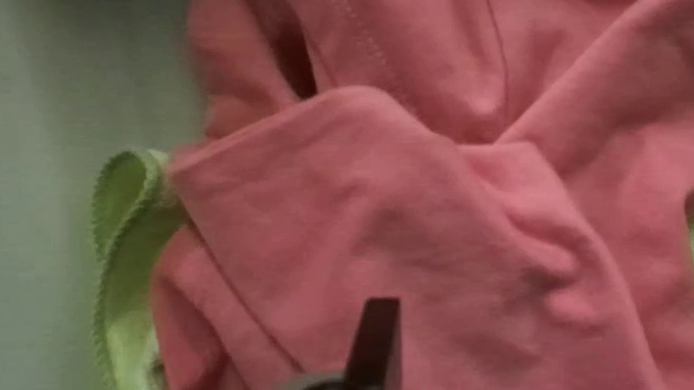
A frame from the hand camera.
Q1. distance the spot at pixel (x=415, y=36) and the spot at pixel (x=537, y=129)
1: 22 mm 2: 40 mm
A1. 2

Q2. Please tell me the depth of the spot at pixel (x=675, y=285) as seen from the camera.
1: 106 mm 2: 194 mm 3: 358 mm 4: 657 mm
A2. 2

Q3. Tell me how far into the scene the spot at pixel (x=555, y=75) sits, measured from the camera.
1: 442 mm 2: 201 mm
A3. 2

